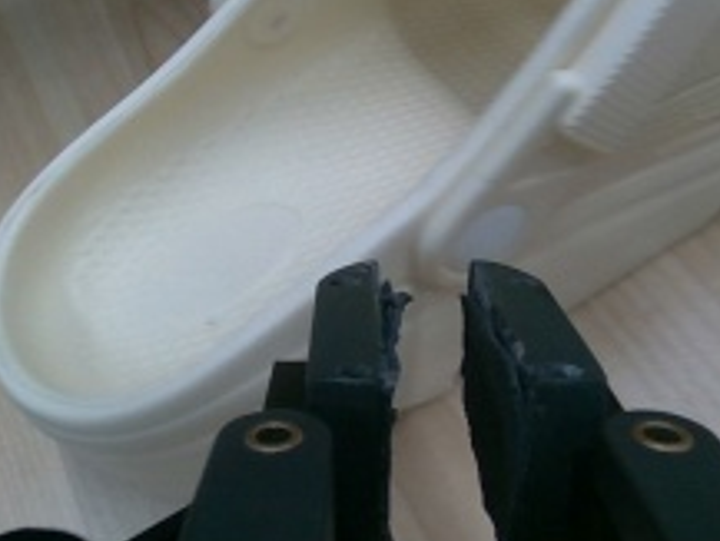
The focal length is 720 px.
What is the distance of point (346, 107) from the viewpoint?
0.588ft

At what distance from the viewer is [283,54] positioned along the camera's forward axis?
171 millimetres

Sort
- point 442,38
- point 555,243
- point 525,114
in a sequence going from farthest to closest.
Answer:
1. point 442,38
2. point 555,243
3. point 525,114

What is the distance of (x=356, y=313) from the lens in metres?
0.086

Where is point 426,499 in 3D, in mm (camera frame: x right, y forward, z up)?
(15, 156, -50)

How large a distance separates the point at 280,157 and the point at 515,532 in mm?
117

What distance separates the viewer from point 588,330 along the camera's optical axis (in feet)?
0.545

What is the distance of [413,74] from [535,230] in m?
0.077

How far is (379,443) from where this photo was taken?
0.075 m

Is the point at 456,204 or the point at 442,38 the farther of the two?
the point at 442,38

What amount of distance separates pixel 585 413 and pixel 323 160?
11.4 centimetres

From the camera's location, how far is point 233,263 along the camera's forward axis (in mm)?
165

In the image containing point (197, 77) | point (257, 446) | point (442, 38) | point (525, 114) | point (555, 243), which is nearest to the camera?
point (257, 446)

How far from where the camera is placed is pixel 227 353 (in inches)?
4.37

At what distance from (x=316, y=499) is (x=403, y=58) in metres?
0.145

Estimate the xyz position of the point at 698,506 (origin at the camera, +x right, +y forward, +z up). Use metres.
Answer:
(0.029, 0.060, -0.020)

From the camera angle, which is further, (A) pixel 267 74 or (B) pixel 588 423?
(A) pixel 267 74

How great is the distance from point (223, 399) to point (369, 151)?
0.081 metres

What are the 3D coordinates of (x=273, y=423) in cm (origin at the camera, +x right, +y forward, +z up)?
(-0.9, 7.2, -1.5)

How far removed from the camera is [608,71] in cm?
10.2

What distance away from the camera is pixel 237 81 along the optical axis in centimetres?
16.9

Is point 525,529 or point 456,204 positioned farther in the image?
point 456,204

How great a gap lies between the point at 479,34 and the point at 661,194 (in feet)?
0.220
